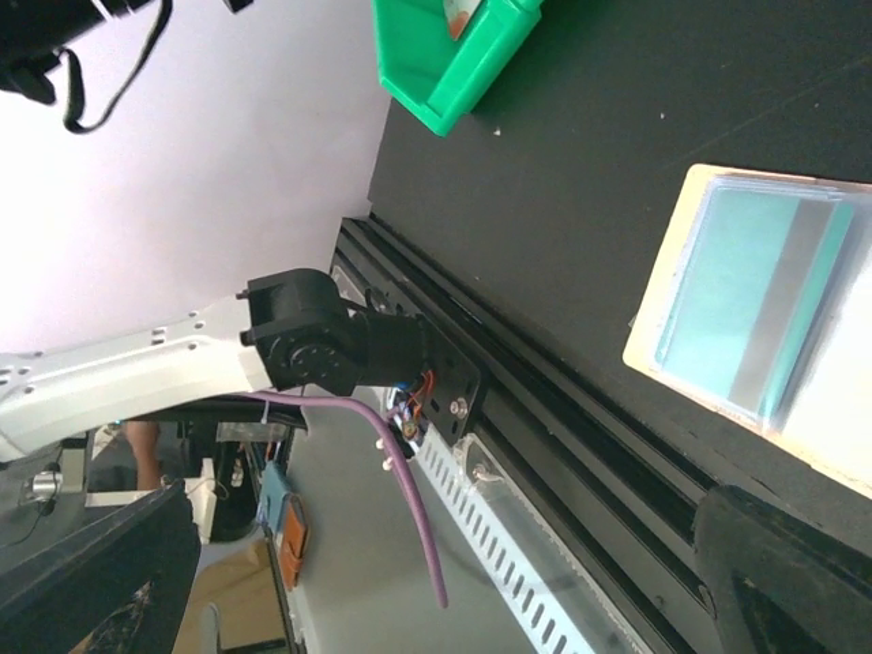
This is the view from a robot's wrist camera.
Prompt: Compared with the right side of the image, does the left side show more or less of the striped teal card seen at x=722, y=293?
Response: less

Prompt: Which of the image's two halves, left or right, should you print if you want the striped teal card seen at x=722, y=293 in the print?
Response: right

